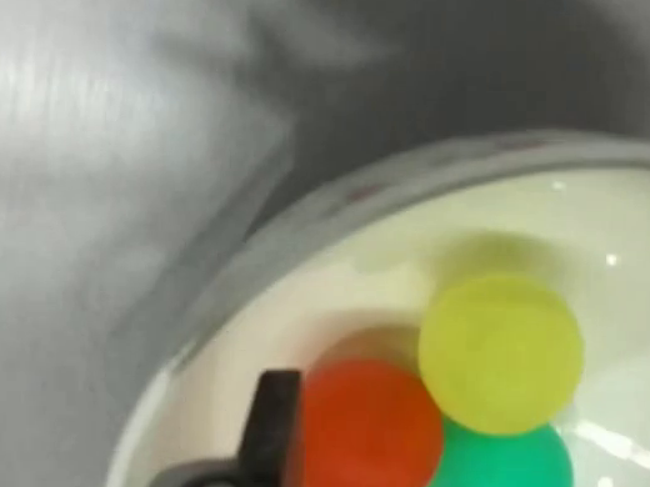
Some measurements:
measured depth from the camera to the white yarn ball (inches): No white yarn ball in this image.
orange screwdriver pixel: Orange screwdriver not visible.
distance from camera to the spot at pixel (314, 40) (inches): 8.3
